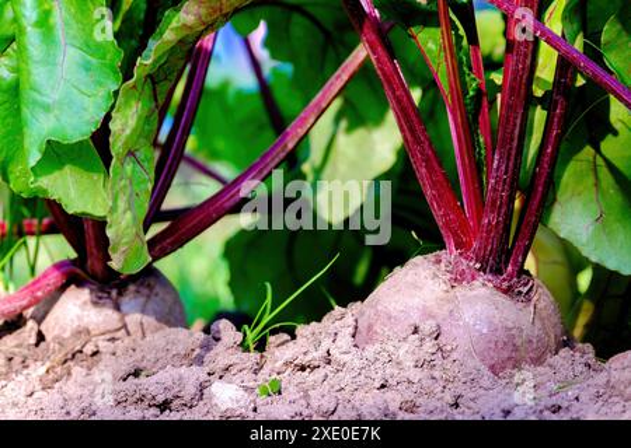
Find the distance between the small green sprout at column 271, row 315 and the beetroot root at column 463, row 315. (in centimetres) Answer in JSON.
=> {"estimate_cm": 8.3}
